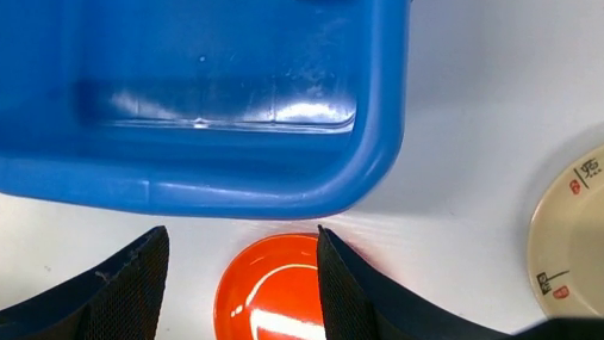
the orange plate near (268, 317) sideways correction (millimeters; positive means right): 13
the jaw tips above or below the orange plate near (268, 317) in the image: above
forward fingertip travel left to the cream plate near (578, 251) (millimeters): 71
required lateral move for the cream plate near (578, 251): right
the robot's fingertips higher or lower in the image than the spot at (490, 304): higher
